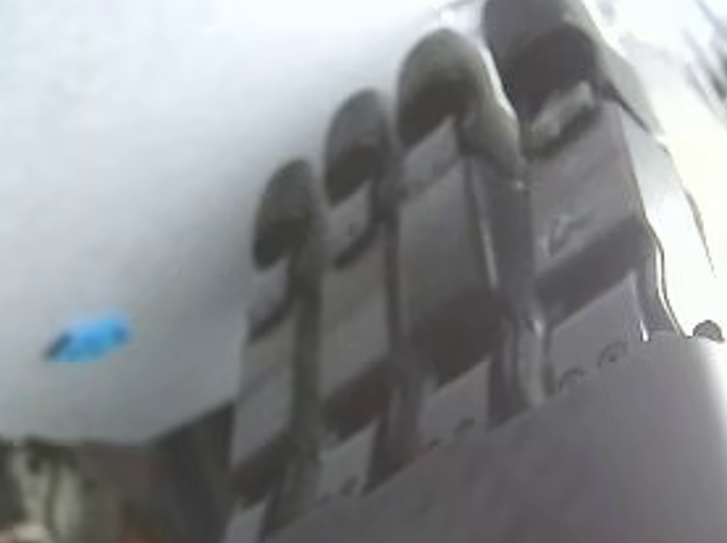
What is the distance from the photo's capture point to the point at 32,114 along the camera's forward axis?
30.7 cm

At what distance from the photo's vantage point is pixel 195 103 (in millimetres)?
354

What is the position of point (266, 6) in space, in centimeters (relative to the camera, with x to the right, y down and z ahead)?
(-3.5, -9.4, 32.0)

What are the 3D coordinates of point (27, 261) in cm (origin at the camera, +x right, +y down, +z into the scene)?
(-16.0, -0.5, 40.7)

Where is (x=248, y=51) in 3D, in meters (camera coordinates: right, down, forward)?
(-0.044, -0.083, 0.338)

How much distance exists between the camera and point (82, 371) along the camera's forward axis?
23.61 inches

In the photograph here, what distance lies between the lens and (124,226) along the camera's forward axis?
1.398ft

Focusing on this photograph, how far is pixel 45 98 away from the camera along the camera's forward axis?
0.30 metres

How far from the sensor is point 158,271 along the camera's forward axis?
19.61 inches

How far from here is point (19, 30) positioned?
10.45 inches

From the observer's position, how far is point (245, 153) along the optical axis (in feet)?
1.37

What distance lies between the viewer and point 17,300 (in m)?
0.44
